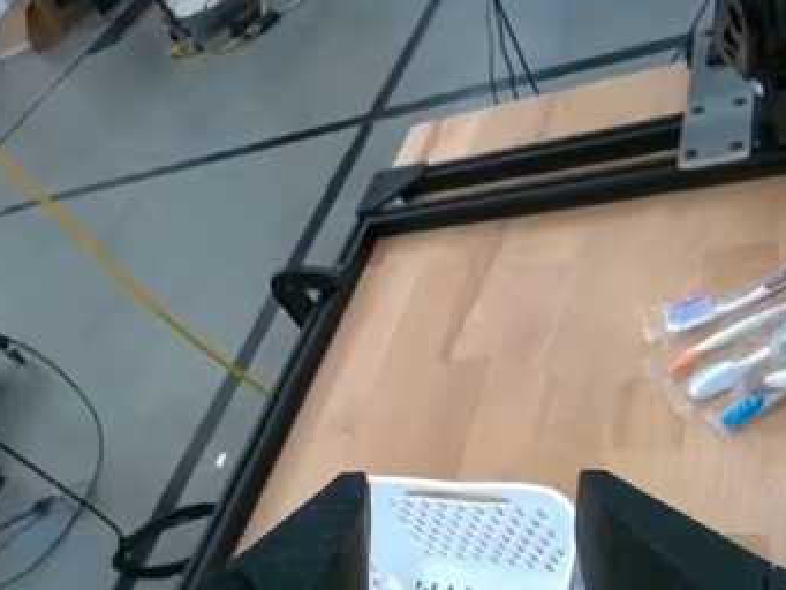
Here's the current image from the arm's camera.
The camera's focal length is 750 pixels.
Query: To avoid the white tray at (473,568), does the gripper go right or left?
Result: left
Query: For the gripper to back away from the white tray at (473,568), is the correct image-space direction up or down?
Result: up
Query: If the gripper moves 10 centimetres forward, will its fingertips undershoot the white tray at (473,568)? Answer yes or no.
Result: yes
